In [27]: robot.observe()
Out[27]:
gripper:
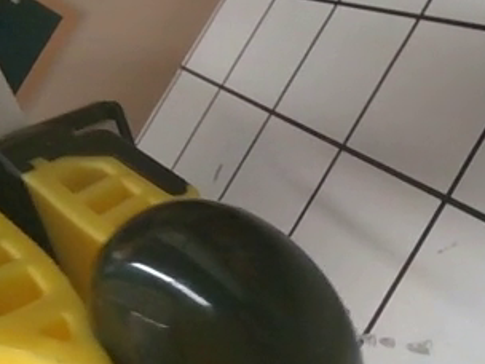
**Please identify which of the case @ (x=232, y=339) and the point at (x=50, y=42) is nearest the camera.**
the case @ (x=232, y=339)

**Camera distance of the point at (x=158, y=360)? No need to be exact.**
9cm

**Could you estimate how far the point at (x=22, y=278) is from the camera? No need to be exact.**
12cm

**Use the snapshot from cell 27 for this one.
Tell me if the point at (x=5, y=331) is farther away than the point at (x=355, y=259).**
no

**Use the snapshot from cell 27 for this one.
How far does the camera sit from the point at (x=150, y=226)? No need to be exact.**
9cm

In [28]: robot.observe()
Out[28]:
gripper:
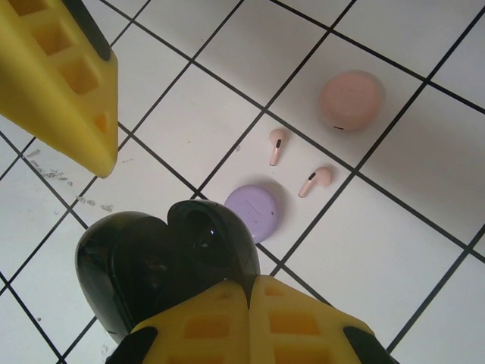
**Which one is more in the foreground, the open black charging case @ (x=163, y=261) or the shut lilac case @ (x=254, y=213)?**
the open black charging case

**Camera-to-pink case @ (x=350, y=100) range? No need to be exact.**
25cm

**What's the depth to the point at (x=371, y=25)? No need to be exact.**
28cm

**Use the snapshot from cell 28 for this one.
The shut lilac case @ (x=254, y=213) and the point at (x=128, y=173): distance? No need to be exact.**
14cm

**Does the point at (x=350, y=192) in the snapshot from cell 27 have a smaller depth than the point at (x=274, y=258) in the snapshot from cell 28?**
no

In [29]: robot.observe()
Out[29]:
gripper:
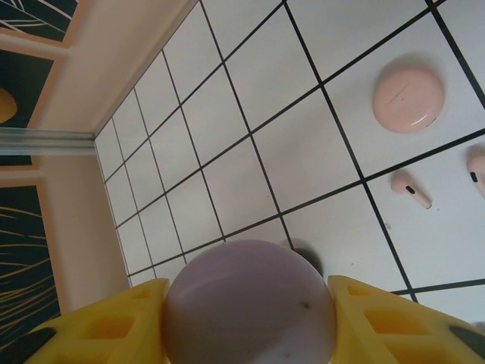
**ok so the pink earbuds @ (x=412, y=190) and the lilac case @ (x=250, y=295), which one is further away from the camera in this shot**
the pink earbuds

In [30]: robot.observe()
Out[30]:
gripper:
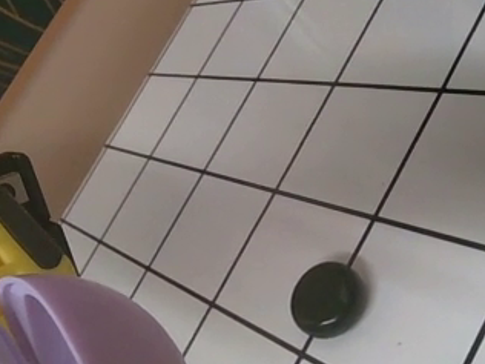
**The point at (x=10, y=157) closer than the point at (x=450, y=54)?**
yes

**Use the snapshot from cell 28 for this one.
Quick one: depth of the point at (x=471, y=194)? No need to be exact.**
23cm

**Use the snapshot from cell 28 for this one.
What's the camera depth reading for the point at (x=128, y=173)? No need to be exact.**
30cm

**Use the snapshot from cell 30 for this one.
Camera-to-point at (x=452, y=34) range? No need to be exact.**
44cm

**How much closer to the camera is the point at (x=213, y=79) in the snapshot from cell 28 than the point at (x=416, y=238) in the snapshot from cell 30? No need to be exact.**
7cm

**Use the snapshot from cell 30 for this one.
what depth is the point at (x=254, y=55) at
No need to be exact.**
60cm

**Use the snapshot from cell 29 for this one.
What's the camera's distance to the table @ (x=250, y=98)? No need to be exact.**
35cm

